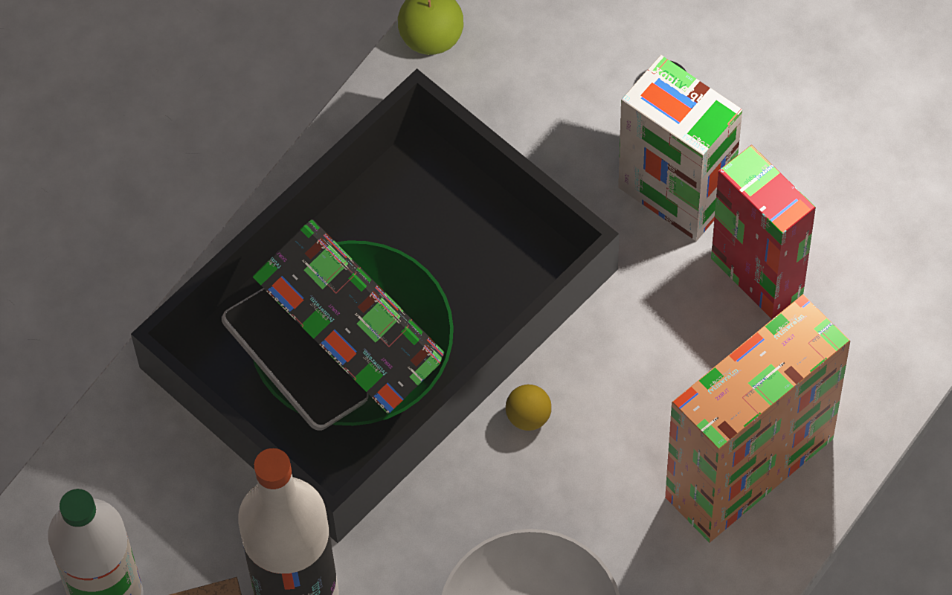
[request] what is distance between the box at (761, 231) and the ball at (528, 407)
I need it in feet.
[reply] 0.9
[request] Longest visible extent of the phone (feet)?
[reply] 0.5
[request] Measure how far the phone at (294, 361) and the bottle at (92, 547) are from each other. I need it in feet.
[reply] 1.0
